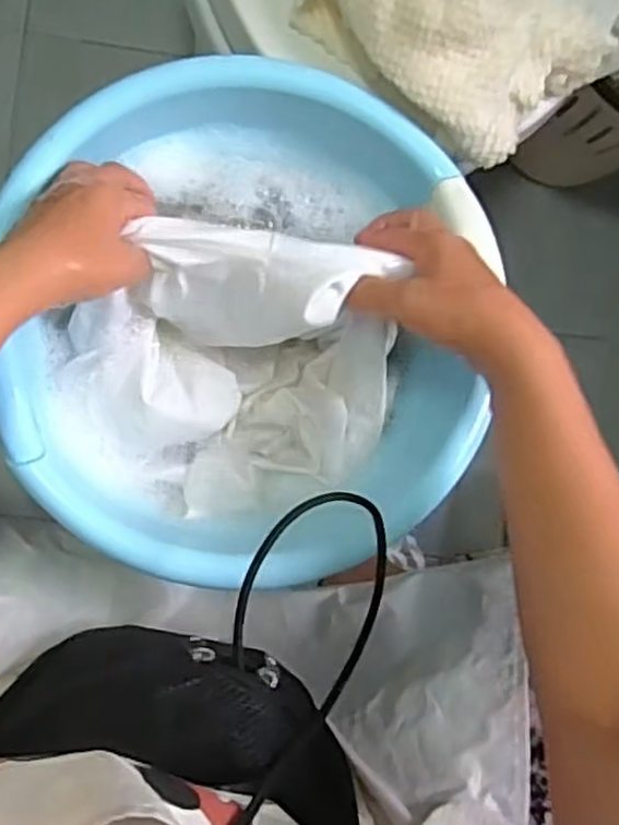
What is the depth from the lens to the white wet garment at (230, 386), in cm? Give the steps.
Opposite edges: (61, 373), (388, 373)
True size parallel to the image plane ≈ 21.8 cm
Size in the image = 388 − 61 = 327 px
Focal length ≈ 760 px
Depth = focal length × true size ÷ size in the image = 760 × 21.8 ÷ 327 = 50.7 cm
